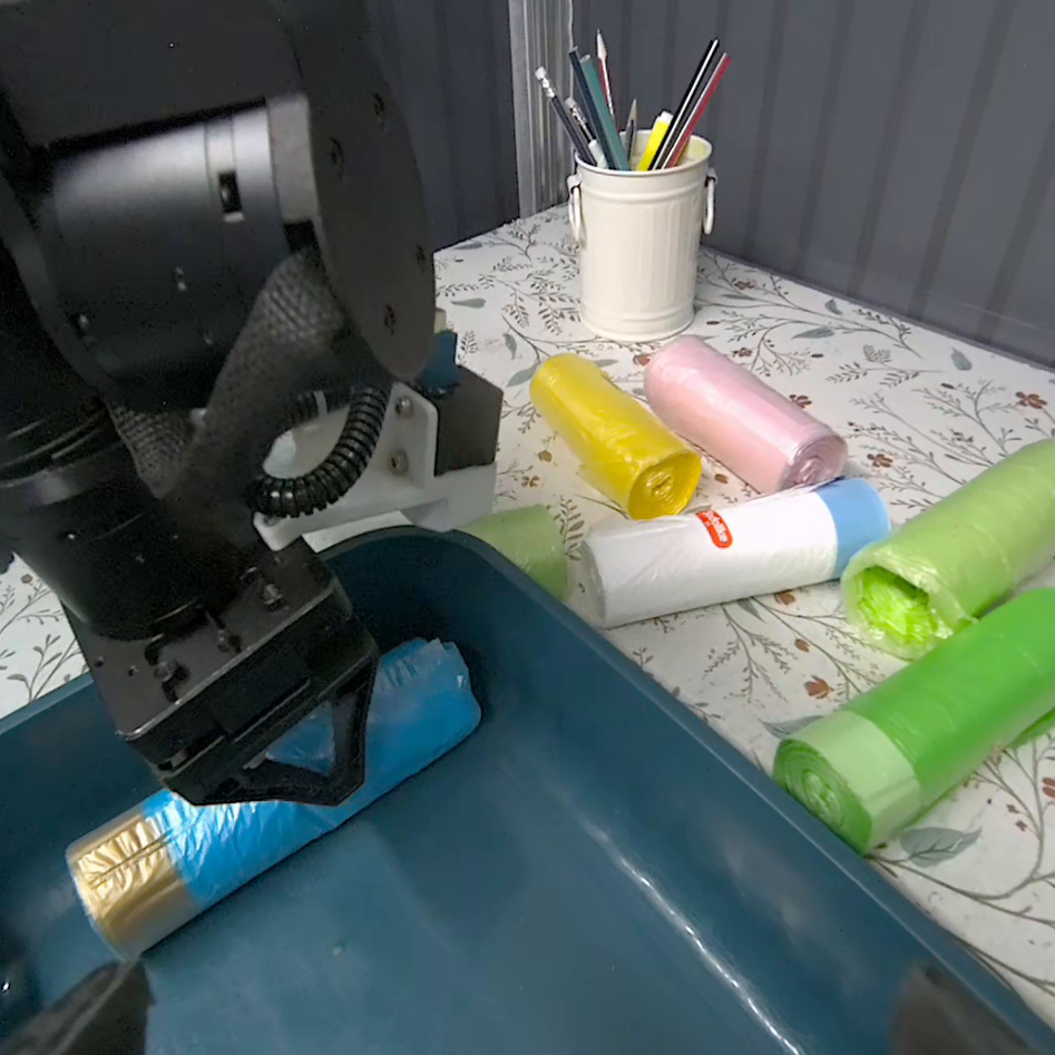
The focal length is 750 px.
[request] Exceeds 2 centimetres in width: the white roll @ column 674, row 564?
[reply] yep
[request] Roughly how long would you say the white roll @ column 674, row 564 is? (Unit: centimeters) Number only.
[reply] 15.0
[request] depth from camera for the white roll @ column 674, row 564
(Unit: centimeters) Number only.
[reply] 35.5
